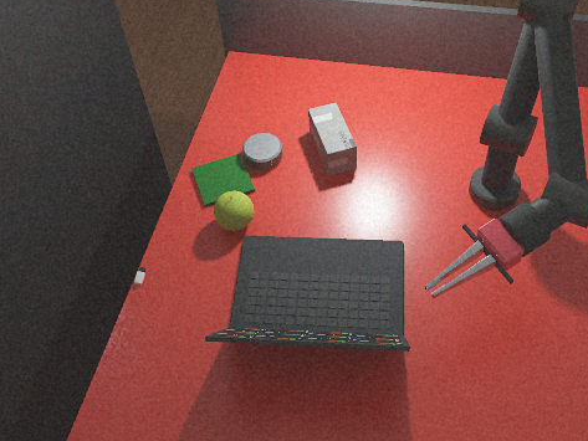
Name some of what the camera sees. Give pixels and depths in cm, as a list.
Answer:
- laptop [318,293]: 134.6 cm
- can [262,152]: 154.2 cm
- tile [223,178]: 153.9 cm
- box [332,138]: 150.9 cm

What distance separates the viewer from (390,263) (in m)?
1.38

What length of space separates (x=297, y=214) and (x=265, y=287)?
0.631ft

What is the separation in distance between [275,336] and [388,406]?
0.23m

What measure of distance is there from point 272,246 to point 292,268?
67 millimetres

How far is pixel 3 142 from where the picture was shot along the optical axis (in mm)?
1412

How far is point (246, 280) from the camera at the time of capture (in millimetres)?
1375

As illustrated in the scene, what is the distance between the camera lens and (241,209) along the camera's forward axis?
1413mm

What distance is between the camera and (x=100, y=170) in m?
1.83

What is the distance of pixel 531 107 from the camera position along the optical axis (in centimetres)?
129.0

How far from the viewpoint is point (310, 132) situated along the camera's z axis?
1.62 meters

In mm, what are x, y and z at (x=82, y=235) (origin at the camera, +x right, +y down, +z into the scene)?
(-519, 37, 1783)

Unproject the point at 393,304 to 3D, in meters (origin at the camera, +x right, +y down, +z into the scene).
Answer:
(0.182, 0.155, 1.321)

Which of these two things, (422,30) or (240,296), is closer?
(240,296)

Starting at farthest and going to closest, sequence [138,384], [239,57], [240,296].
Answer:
[239,57]
[240,296]
[138,384]

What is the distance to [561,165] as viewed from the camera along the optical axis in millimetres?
1169

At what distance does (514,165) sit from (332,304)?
439 mm

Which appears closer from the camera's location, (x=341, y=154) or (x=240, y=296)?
(x=240, y=296)
